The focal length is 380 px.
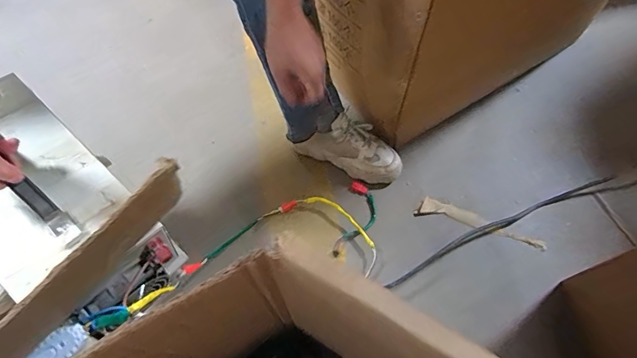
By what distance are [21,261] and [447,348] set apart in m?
0.43

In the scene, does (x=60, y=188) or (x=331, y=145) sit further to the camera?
(x=331, y=145)

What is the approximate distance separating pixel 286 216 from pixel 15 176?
1.465ft

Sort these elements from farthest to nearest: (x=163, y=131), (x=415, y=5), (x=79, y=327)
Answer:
(x=163, y=131) → (x=415, y=5) → (x=79, y=327)

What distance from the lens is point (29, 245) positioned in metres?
0.41

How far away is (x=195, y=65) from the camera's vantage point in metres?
1.00

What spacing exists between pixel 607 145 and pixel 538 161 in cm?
20.0

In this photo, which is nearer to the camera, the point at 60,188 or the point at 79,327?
the point at 79,327

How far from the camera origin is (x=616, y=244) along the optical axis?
708mm

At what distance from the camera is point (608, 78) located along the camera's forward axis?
3.589 feet

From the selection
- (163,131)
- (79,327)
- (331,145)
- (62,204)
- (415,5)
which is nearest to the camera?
(79,327)

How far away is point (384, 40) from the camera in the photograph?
61.7 centimetres

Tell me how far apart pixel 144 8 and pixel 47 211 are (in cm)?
82.8

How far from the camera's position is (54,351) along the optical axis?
1.173 feet

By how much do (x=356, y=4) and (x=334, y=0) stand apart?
0.182 ft

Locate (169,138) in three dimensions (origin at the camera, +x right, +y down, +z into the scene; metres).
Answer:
(-0.385, -0.106, 0.986)

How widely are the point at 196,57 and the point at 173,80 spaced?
86 mm

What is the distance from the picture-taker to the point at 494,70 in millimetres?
669

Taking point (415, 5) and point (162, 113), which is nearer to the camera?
point (415, 5)

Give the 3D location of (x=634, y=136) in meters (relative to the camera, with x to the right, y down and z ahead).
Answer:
(0.752, -0.102, 0.907)

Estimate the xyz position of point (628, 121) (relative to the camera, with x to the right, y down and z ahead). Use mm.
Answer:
(774, -143, 953)

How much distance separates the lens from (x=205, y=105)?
997mm

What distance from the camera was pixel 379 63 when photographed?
668 millimetres
